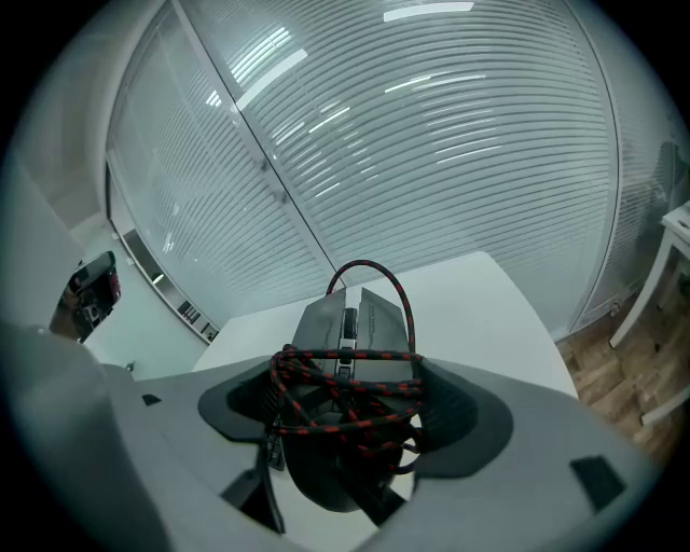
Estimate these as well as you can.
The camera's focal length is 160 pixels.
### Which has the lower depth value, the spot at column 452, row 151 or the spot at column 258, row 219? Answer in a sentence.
The nearer one is the spot at column 452, row 151.

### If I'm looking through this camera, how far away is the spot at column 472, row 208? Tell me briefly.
Maybe 32.4 centimeters.

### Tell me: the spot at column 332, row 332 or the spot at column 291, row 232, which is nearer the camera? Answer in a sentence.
The spot at column 332, row 332 is the nearer one.

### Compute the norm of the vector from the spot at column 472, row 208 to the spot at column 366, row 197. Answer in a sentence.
I get 26.9 centimeters.

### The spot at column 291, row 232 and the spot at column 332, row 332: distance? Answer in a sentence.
The distance is about 44.0 centimeters.

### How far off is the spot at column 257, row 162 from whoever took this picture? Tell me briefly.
Close to 34.6 centimeters.

